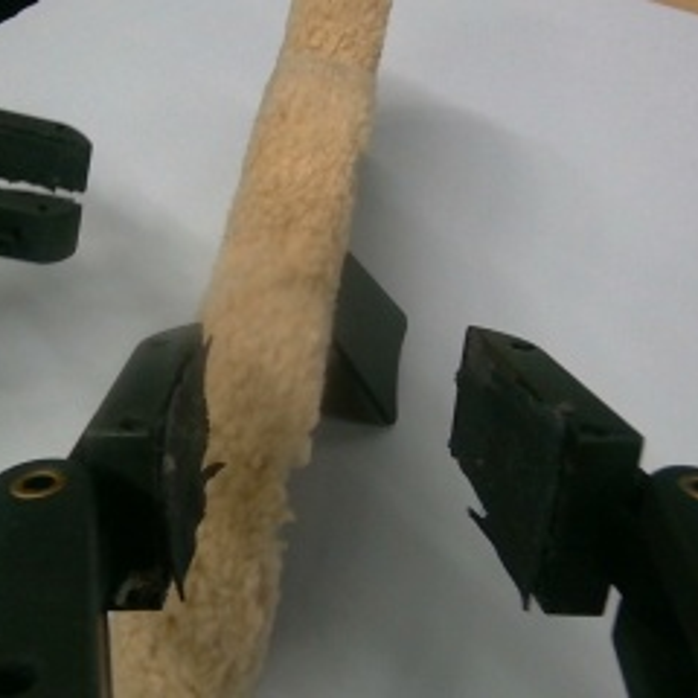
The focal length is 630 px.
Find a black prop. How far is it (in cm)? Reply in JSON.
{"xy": [367, 341], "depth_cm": 24.0}
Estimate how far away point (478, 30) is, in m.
0.38
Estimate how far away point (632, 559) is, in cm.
7.0
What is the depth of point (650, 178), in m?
0.29
